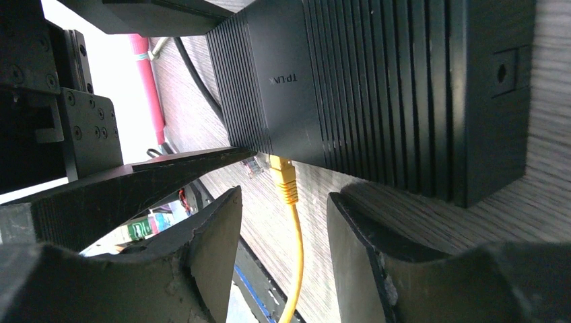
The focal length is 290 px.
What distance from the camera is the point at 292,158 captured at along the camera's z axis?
0.398 feet

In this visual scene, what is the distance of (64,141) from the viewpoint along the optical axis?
122mm

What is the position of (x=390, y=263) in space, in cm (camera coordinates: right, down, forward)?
(2.0, 2.0, 5.7)

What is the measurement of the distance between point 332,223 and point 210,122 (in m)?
0.21

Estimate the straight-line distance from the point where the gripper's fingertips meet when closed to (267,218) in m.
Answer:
0.09

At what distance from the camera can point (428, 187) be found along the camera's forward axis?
7.2 cm

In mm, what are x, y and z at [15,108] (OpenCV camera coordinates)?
(-98, -20, 104)

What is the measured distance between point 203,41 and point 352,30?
0.20 m

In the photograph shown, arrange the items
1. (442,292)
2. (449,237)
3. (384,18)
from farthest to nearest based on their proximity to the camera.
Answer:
(449,237) → (384,18) → (442,292)

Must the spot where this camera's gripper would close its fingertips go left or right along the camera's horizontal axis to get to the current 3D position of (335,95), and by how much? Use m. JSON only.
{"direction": "right", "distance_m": 0.018}

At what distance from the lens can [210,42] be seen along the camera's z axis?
0.15m

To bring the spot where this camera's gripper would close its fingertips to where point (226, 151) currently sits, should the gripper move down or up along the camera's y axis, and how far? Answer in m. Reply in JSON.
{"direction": "up", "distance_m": 0.023}

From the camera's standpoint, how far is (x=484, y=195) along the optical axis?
2.66 inches

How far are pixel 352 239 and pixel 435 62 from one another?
0.05 m

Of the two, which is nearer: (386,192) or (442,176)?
(442,176)

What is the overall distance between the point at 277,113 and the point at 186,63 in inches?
7.08

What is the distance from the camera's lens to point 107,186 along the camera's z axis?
110 mm

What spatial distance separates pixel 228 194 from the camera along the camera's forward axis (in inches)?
5.16

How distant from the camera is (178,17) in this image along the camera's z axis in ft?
0.43

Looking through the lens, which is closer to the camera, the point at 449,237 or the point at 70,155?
the point at 449,237

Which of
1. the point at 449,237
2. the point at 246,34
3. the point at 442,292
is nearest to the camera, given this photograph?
the point at 442,292

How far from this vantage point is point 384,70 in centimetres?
7.1

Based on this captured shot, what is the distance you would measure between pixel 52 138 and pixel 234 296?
37.7 centimetres

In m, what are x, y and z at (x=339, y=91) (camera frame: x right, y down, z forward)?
(0.016, -0.021, 0.087)

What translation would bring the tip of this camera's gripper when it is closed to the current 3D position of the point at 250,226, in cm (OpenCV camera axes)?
(-3.2, 4.5, 13.3)

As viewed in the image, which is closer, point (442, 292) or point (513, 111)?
point (442, 292)

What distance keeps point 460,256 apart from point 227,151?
5.26 inches
